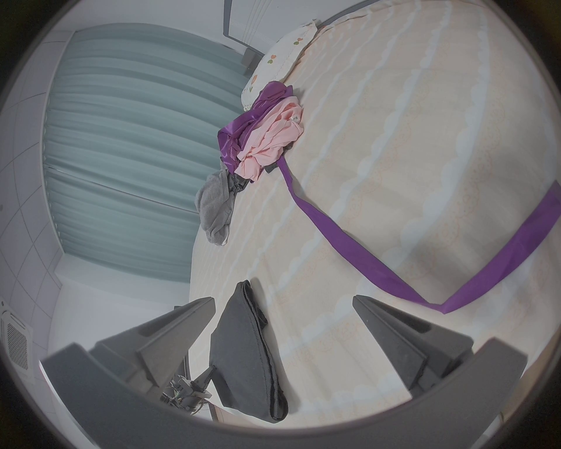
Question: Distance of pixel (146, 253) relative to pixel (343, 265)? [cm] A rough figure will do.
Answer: about 260 cm

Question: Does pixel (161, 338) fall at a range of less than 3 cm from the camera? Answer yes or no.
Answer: no

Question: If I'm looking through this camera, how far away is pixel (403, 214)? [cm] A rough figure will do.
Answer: about 10 cm

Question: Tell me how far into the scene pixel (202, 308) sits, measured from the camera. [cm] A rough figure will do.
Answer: about 8 cm

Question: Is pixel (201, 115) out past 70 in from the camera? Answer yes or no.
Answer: no

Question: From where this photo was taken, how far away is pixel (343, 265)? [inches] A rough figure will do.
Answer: about 5 in

